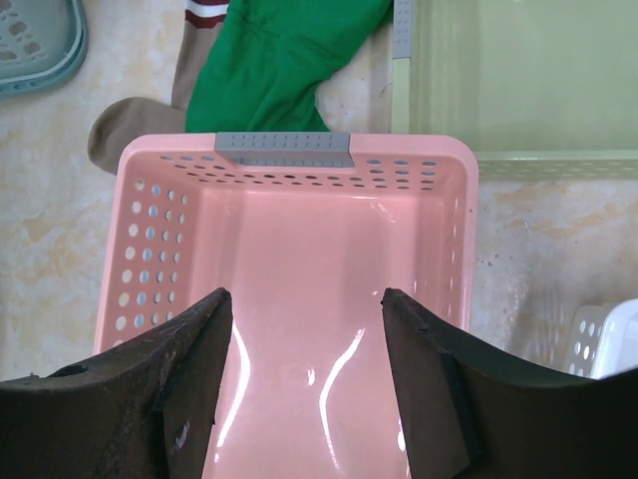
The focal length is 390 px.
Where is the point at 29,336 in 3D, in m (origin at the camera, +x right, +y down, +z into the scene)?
(-0.294, 0.095, 0.392)

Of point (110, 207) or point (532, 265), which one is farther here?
point (110, 207)

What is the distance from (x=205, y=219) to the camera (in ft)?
1.03

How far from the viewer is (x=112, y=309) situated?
238mm

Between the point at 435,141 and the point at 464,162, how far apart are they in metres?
0.02

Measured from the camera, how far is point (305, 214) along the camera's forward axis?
0.30 m

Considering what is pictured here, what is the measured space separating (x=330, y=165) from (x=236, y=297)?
136mm

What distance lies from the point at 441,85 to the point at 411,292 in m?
0.17

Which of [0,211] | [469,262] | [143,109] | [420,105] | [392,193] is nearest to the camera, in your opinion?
[469,262]

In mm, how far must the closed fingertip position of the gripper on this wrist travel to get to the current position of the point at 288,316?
150

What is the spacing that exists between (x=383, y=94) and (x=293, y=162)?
139mm

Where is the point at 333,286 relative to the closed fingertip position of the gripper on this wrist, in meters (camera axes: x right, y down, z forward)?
(0.014, 0.012, 0.139)

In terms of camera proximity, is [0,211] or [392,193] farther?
[0,211]

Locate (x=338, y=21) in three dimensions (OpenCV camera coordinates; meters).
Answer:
(0.015, -0.173, 0.303)

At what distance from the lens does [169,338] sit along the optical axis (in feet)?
0.30

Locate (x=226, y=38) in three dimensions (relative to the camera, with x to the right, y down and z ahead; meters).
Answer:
(-0.082, -0.182, 0.345)

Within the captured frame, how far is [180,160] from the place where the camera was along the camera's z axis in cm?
24.9

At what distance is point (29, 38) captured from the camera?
0.36 m

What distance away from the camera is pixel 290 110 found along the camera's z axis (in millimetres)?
327

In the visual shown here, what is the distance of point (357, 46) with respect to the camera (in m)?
0.32

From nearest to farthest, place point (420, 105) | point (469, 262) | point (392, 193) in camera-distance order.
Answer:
point (469, 262)
point (392, 193)
point (420, 105)

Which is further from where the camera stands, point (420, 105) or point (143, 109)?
point (143, 109)

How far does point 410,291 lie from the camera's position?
0.904 feet

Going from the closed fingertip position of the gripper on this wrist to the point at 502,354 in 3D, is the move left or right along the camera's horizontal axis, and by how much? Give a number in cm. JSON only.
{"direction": "right", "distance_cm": 4.4}

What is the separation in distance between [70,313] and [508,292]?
399 mm

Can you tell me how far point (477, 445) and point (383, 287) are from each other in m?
0.21

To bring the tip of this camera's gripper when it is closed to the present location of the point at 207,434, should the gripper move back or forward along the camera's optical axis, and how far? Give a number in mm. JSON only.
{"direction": "back", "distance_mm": 35}
